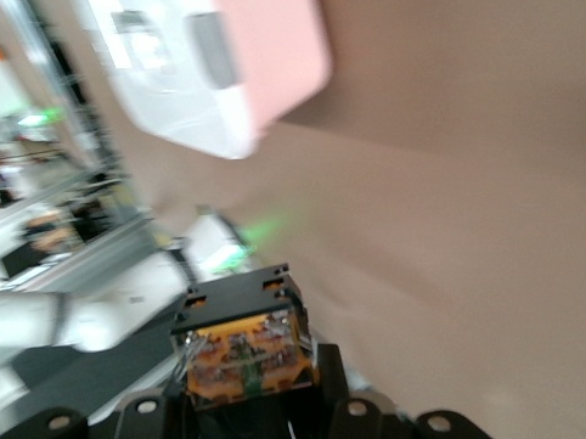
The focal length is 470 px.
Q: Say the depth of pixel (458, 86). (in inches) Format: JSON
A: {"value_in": 16.1}
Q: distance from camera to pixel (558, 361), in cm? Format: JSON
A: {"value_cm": 49.5}
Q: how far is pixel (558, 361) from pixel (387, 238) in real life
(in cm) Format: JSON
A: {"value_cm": 23.6}
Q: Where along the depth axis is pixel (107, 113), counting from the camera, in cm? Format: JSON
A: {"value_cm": 142.4}
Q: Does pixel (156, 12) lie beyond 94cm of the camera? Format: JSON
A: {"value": false}
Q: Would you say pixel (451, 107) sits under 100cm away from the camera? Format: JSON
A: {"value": true}
